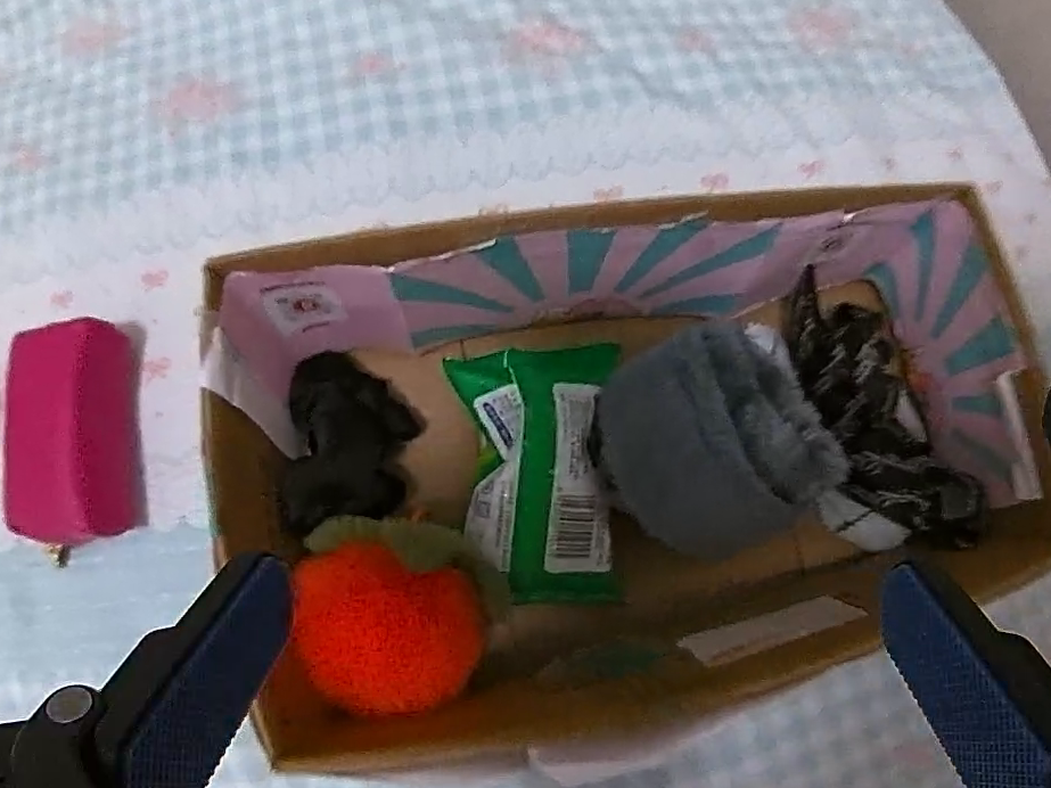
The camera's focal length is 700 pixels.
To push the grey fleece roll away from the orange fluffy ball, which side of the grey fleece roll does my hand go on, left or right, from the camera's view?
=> left
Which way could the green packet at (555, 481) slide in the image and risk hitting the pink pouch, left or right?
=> left
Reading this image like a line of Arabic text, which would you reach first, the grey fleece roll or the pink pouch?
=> the grey fleece roll
